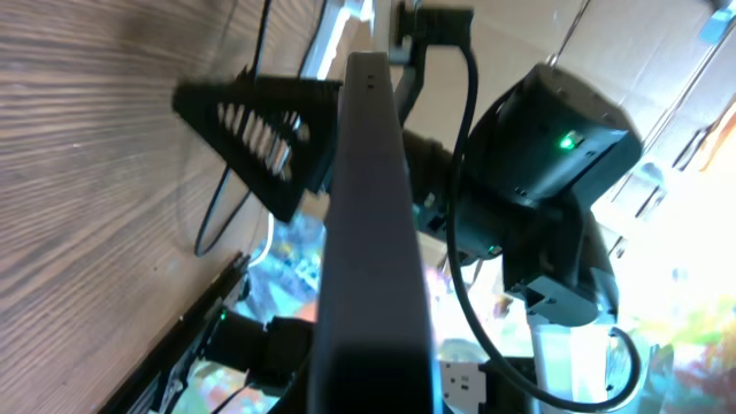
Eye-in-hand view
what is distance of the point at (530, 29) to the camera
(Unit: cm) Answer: 84.4 cm.
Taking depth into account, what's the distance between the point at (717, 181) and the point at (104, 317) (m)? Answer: 1.254 m.
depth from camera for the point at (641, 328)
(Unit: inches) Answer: 42.9 in.
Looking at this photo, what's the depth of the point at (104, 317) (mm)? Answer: 251 mm.
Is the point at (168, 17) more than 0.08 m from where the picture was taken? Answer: Yes.
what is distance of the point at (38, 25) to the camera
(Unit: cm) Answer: 12.7 cm.
